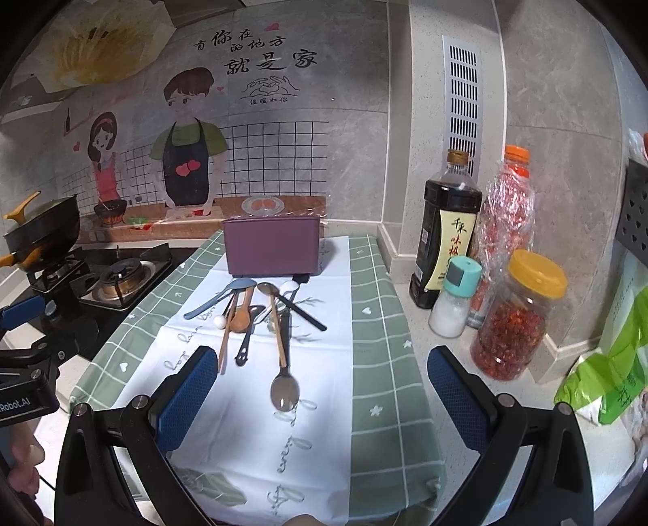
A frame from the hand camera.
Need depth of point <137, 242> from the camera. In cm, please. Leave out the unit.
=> 66.3
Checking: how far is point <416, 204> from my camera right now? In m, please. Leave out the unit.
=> 0.411
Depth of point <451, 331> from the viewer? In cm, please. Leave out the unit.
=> 33.3
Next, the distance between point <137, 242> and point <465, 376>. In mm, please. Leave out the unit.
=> 909
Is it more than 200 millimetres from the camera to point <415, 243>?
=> Yep.
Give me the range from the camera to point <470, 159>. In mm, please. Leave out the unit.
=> 357
